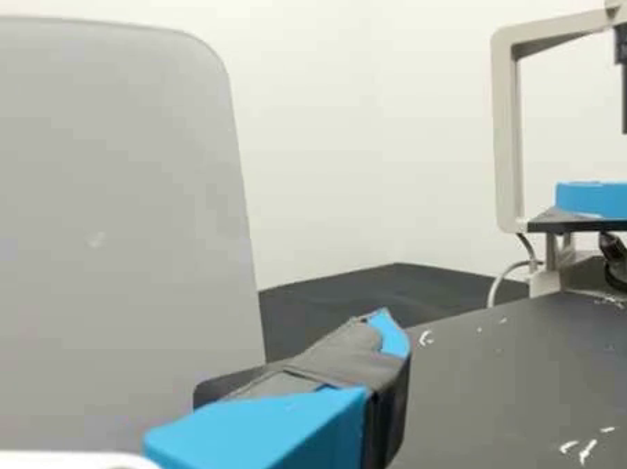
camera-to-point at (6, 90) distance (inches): 13.3
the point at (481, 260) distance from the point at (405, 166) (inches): 10.2
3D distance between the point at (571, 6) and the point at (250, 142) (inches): 22.8
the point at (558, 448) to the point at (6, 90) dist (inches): 12.7
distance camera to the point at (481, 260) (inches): 46.0
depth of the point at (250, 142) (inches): 46.8
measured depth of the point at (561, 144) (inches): 40.0
